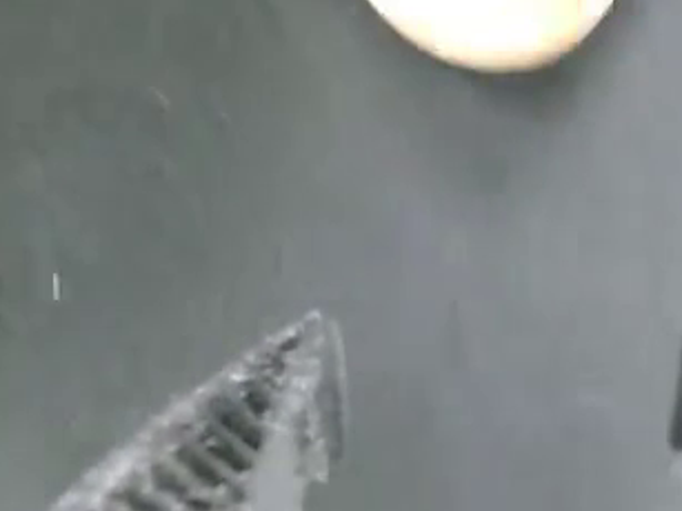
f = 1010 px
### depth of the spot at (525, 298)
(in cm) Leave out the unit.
23.7

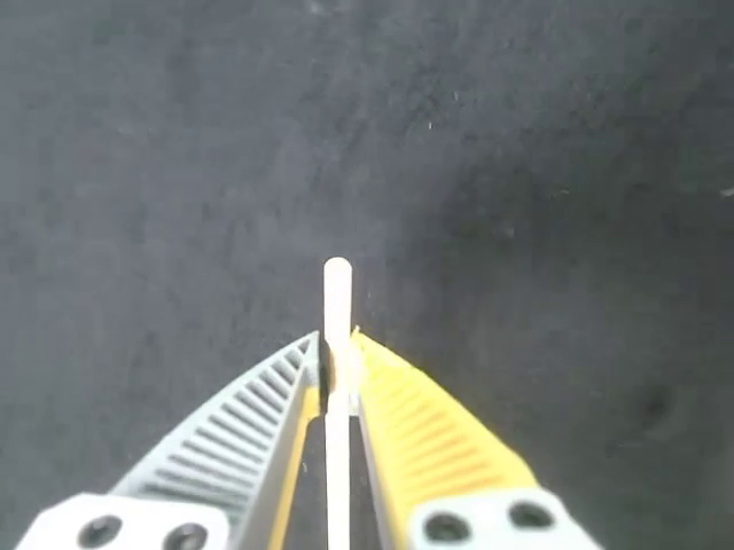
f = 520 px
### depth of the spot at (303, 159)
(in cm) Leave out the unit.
16.6

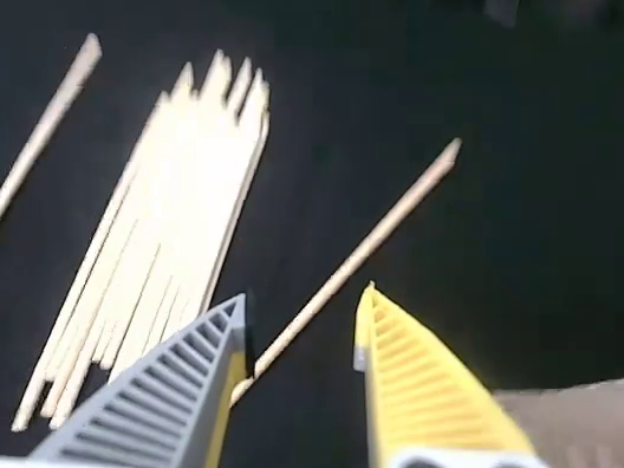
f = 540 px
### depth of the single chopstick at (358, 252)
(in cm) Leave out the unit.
28.9

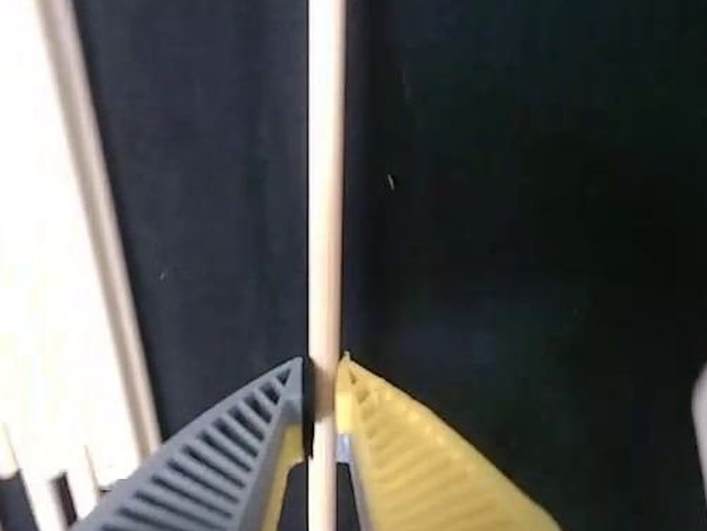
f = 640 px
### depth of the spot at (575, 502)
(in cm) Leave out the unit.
15.5

